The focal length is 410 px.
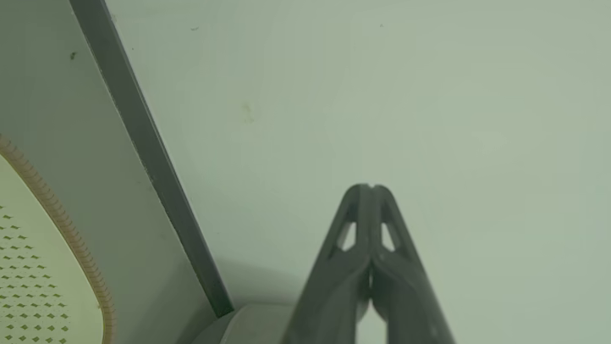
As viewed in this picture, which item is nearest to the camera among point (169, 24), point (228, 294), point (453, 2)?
point (453, 2)

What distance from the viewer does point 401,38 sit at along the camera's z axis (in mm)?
521

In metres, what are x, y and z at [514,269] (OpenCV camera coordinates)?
(0.346, 0.161, 0.630)

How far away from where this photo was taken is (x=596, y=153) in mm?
502

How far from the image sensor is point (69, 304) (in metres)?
0.435

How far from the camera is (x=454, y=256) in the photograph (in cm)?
66.7

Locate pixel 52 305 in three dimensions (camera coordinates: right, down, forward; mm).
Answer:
(-254, 135, 437)

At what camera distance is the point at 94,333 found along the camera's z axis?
1.472 feet

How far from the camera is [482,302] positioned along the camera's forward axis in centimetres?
68.9

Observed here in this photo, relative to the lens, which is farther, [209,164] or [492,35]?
[209,164]

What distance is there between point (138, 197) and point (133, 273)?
0.125 m

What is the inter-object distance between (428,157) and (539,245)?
0.232 m

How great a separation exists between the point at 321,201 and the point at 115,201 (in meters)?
0.323

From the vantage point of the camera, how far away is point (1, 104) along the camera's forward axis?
52.3 centimetres

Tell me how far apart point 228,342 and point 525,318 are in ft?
1.802

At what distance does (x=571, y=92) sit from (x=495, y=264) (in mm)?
301

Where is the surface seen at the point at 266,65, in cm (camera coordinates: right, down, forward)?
(-5.1, -14.5, 57.8)

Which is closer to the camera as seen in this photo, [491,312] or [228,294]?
[491,312]

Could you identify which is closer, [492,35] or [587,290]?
[492,35]

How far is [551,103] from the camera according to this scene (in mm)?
502

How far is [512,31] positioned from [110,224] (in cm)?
63.9

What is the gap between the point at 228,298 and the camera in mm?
839

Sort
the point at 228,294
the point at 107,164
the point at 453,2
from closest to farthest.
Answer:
the point at 453,2
the point at 107,164
the point at 228,294
